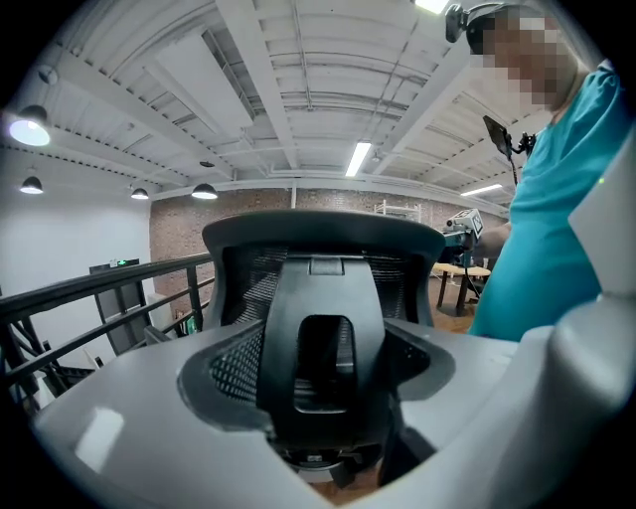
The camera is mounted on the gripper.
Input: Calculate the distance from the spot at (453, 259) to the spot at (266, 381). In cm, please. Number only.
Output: 46.7
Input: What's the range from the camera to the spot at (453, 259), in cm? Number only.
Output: 32.6
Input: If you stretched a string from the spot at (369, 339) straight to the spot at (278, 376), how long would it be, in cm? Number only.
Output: 5.9
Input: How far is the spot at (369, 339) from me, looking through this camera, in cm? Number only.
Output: 8.2
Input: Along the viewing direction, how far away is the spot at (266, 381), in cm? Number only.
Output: 7.0
